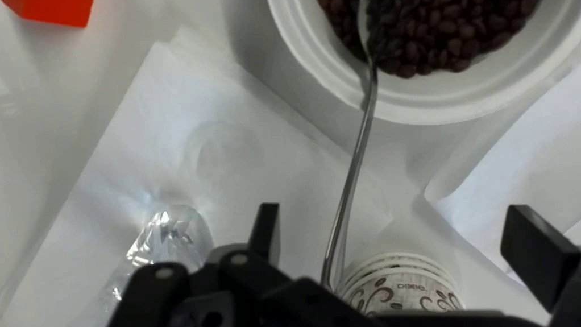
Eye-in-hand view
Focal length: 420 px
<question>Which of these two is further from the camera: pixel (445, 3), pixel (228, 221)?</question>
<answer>pixel (228, 221)</answer>
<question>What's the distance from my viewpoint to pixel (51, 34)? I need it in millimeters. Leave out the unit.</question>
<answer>283</answer>
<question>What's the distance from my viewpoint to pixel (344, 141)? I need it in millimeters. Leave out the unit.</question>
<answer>272</answer>
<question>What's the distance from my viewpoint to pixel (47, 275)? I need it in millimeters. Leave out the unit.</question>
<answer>329</answer>
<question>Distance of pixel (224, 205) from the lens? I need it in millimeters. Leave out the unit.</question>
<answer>291</answer>
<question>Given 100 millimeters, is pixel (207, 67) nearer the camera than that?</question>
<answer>No</answer>
